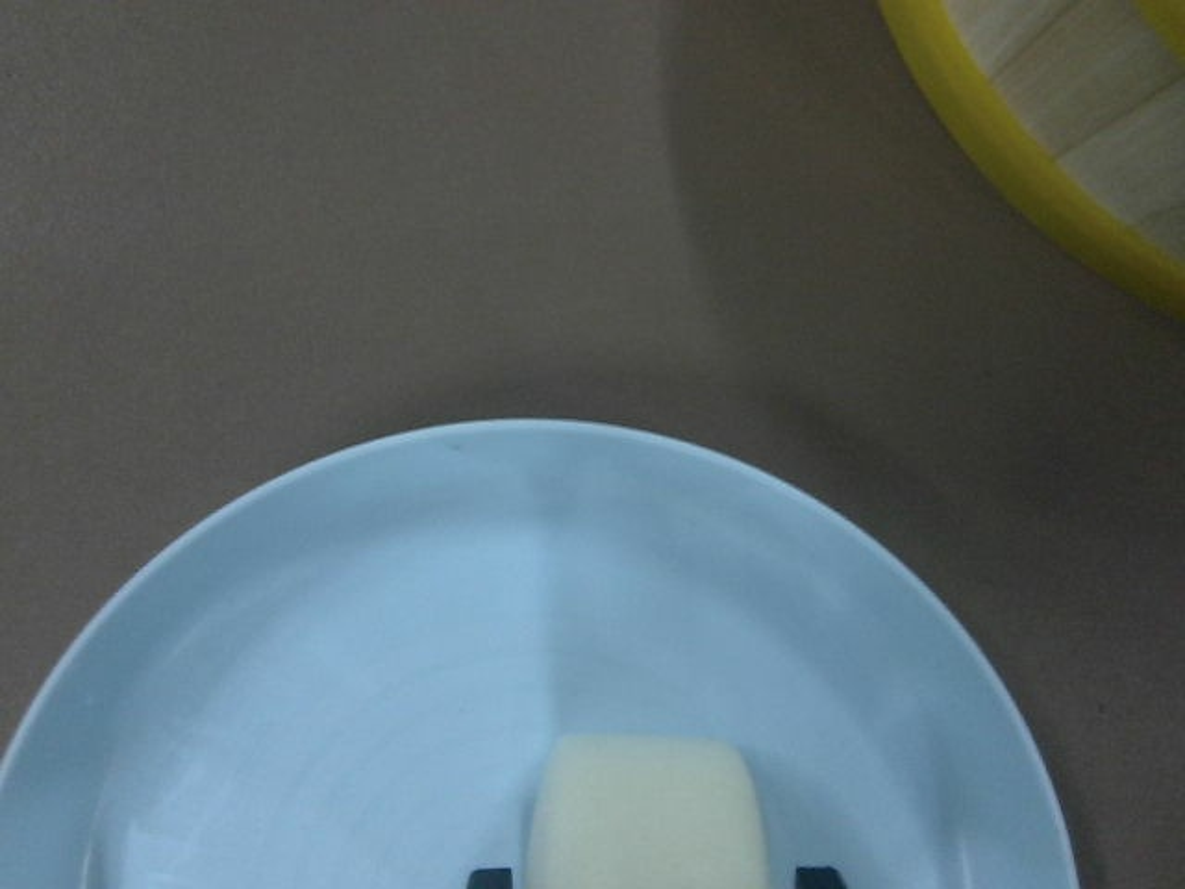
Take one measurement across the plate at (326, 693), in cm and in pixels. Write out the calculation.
True size ≈ 15.3 cm
Edges: (67, 654), (980, 654)
Size in pixels = 980 - 67 = 913 px
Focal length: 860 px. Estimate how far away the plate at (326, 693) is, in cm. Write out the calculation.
Distance from the camera = focal length * true size / size in pixels = 860 * 15.3 / 913 = 14.4 cm
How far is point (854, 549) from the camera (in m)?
0.151
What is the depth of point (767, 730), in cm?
16.1
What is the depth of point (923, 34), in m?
0.159
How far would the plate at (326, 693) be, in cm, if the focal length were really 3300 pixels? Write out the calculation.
Distance from the camera = focal length * true size / size in pixels = 3300 * 15.3 / 913 = 55.3 cm
